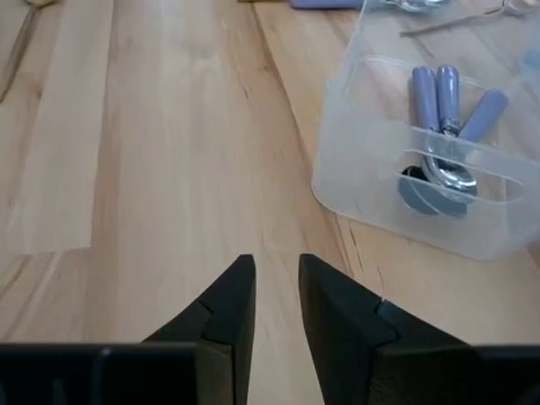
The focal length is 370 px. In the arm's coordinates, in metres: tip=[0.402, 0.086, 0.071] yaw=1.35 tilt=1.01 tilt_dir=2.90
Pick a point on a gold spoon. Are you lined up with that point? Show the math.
Gold spoon: pixel (26, 32)
Where the gripper would land if it went straight down: (263, 347)
Error right in the image ≈ -0.205 m
Error up in the image ≈ 0.264 m
Image right, in the arm's axes = (cos(yaw), sin(yaw)) = (cos(1.35), sin(1.35)) = (0.219, 0.976)
Image up, in the arm's axes = (-sin(yaw), cos(yaw)) = (-0.976, 0.219)
Move = error right × image right + error up × image up = -0.205 × (0.219, 0.976) + 0.264 × (-0.976, 0.219) = (-0.303, -0.142) m
Goal = tip + move = (0.402, 0.086) + (-0.303, -0.142) = (0.099, -0.056) m
Distance to move = √((-0.303)² + (-0.142)²) = 0.335 m
Lined up (within 0.02 m)? 0.335 ≥ 0.02, so no
